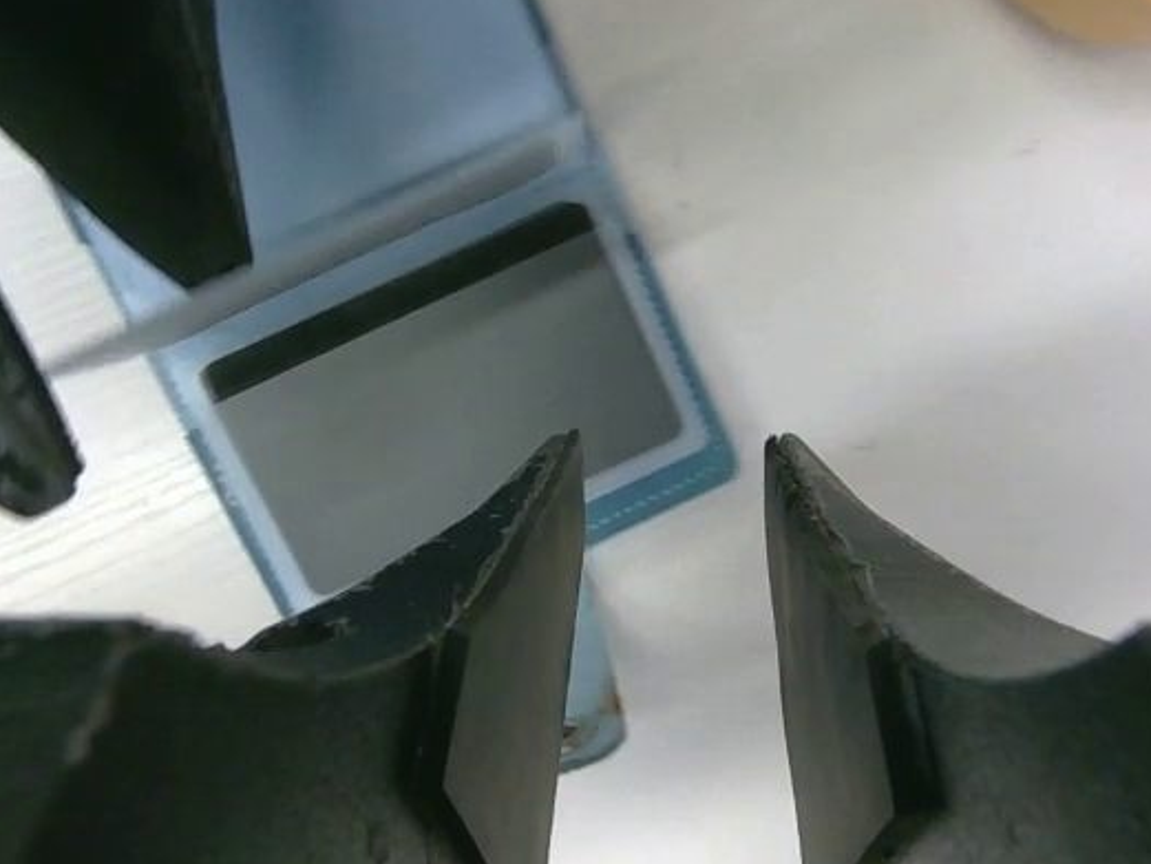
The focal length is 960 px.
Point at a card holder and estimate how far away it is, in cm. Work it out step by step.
Position in the image: (442, 328)
Opposite edges: (129, 317), (584, 116)
Size in pixels = sqrt((584 - 129)^2 + (317 - 116)^2) = 497 px
Physical size ≈ 10.0 cm
Depth = focal length * physical size / size in pixels = 960 * 10.0 / 497 = 19.3 cm
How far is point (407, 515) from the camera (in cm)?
19.9
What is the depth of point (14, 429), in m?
0.113
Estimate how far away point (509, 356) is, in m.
0.197
